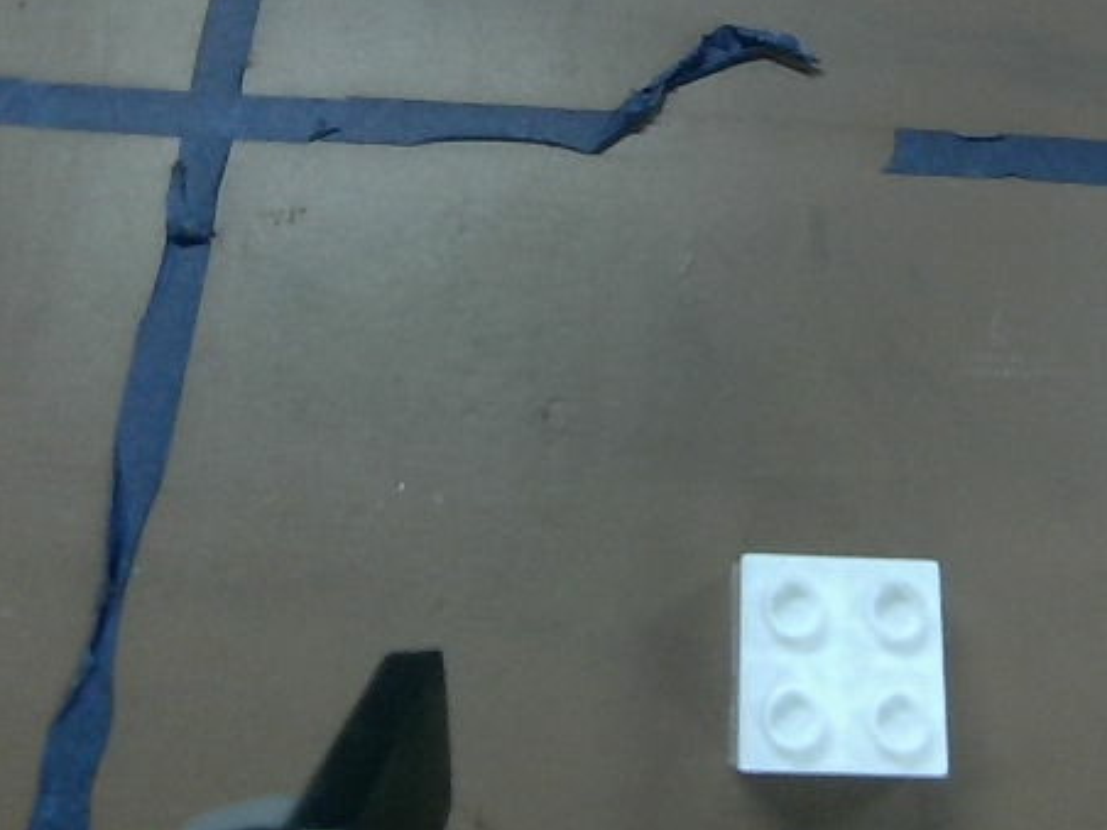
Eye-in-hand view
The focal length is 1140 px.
the block at pixel (x=836, y=679) width, estimated (cm) ... 3.2
